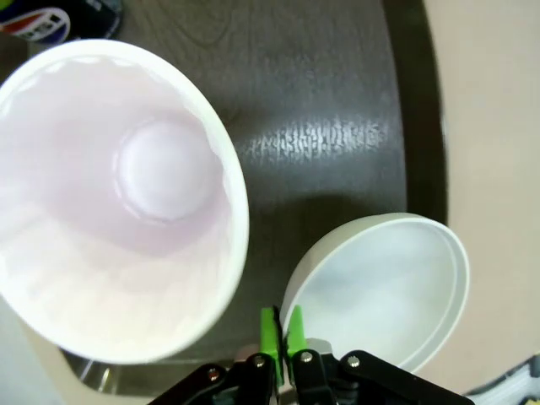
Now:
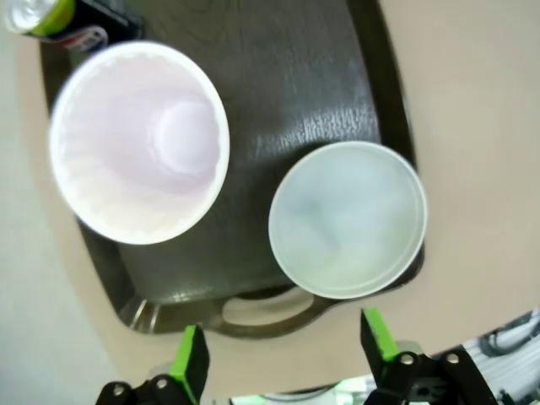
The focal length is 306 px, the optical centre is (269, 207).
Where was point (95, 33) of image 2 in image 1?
[53, 17]
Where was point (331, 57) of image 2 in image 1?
[361, 85]
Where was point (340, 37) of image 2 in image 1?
[374, 61]
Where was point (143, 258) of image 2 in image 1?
hidden
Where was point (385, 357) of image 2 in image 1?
on the gripper
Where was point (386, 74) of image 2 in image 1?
[426, 116]
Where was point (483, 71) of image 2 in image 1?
[516, 120]
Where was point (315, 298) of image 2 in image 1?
hidden
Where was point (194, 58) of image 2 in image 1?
[184, 64]
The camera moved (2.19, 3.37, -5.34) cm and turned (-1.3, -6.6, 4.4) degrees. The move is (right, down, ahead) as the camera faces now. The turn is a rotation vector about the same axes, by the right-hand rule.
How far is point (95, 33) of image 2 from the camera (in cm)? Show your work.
Same point in image 1: (53, 17)
Lens distortion: too large to triangulate
Depth by eye ≈ 15.4 cm
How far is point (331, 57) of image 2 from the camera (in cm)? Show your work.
Same point in image 1: (361, 85)
Lens distortion: too large to triangulate
Depth by eye ≈ 21.9 cm
